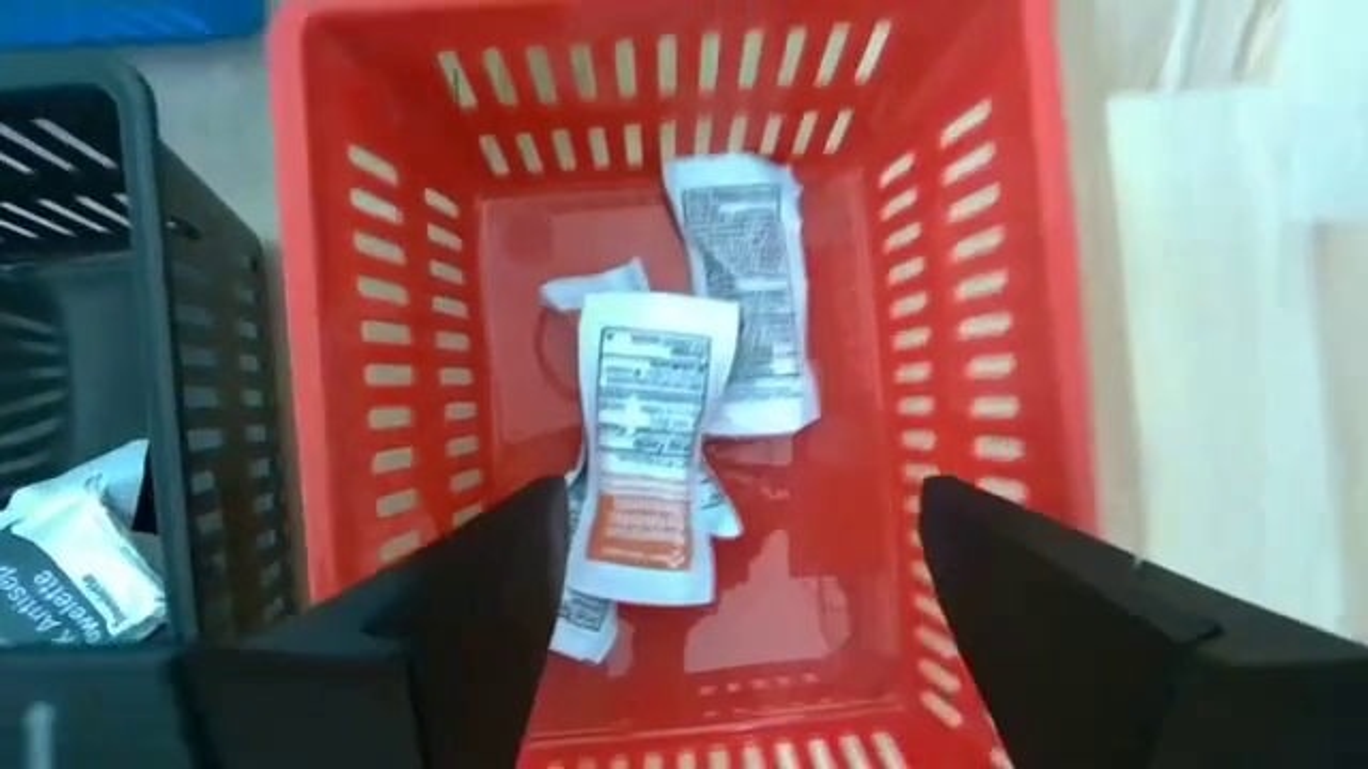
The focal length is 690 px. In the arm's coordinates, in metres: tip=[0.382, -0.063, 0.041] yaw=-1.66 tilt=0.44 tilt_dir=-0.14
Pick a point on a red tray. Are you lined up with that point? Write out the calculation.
Red tray: at (640, 129)
Spot straight below the gripper: (735, 497)
Error right in the picture ~ -0.018 m
Error up in the picture ~ 0.072 m
Picture right, in the arm's axes = (cos(yaw), sin(yaw)) = (cos(-1.66), sin(-1.66)) = (-0.089, -0.996)
Picture up, in the arm's axes = (-sin(yaw), cos(yaw)) = (0.996, -0.089)
Move = error right * picture right + error up * picture up = -0.018 * (-0.089, -0.996) + 0.072 * (0.996, -0.089) = (0.073, 0.012) m
Target = tip + move = (0.382, -0.063) + (0.073, 0.012) = (0.455, -0.051) m
Length of the move = sqrt(0.073**2 + 0.012**2) = 0.074 m
Lined up (within 0.02 m)? 0.074 >= 0.02, so no
